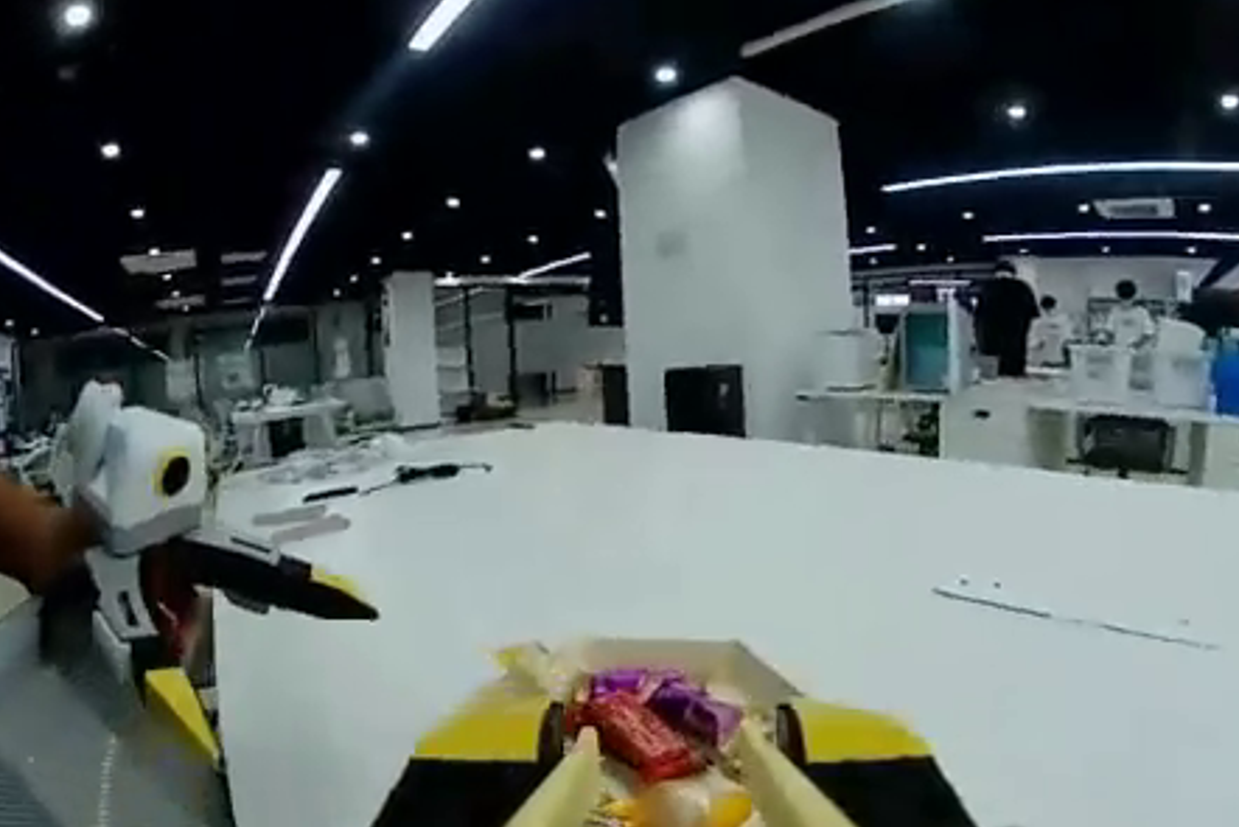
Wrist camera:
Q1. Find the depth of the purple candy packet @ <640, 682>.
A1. 14.5 in

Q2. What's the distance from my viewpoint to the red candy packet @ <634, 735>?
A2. 11.6 in

